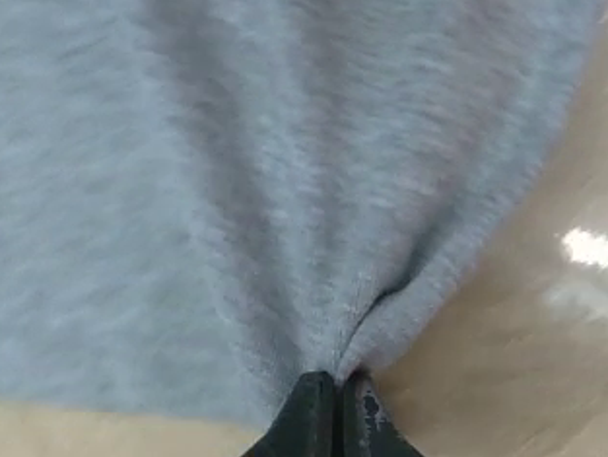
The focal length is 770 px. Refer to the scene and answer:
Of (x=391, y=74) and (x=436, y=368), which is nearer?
(x=391, y=74)

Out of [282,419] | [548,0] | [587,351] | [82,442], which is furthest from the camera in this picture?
[82,442]

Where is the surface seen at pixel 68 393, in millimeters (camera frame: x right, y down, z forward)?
(-63, 45, 205)

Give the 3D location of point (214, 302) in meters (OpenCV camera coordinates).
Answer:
(-0.021, 0.018, 0.183)

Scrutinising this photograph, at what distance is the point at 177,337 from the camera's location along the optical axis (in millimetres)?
192

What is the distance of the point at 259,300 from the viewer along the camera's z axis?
178 millimetres

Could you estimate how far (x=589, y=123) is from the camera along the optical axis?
16.3cm

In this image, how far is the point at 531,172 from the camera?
0.162 metres

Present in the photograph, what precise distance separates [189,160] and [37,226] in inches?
1.82

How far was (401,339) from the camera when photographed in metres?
0.165

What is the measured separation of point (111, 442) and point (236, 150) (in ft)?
0.305

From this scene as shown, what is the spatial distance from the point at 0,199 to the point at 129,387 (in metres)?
0.057

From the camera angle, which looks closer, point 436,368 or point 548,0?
point 548,0

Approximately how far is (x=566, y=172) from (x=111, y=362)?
0.122m

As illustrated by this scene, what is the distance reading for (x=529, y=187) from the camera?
164 mm

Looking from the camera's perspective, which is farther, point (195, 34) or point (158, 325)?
point (158, 325)

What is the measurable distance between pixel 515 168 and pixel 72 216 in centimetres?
10.5

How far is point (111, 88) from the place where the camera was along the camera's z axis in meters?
0.179

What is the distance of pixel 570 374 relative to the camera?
180 millimetres

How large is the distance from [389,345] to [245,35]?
0.238ft

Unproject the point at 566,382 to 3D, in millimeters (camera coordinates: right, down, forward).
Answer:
(64, 37, 181)

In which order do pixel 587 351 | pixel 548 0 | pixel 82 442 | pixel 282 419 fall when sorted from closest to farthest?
pixel 282 419 → pixel 548 0 → pixel 587 351 → pixel 82 442

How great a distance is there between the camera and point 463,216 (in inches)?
6.50
